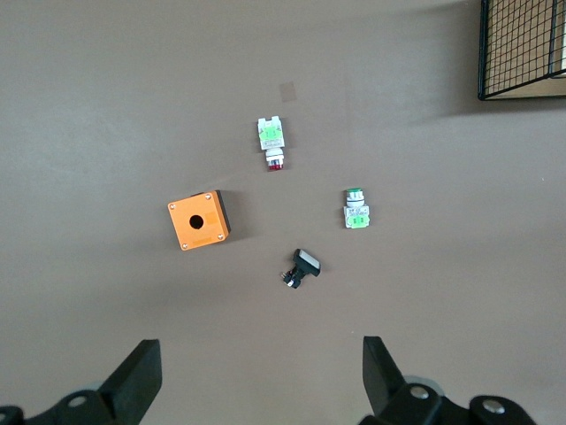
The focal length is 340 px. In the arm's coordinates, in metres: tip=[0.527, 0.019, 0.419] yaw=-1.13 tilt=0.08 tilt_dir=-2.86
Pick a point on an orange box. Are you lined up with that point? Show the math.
Orange box: pixel (201, 225)
Spot straight below the gripper: (283, 210)
Gap right in the image ≈ -0.127 m
Gap up in the image ≈ -0.013 m
Image right, in the arm's axes = (cos(yaw), sin(yaw)) = (cos(-1.13), sin(-1.13)) = (0.427, -0.904)
Image up, in the arm's axes = (-sin(yaw), cos(yaw)) = (0.904, 0.427)
Move = gap right × image right + gap up × image up = -0.127 × (0.427, -0.904) + (-0.013) × (0.904, 0.427) = (-0.066, 0.109) m
Goal = tip + move = (0.527, 0.019) + (-0.066, 0.109) = (0.461, 0.128) m
Length of the move = √((-0.066)² + 0.109²) = 0.127 m
Lined up (within 0.02 m)? 0.127 ≥ 0.02, so no
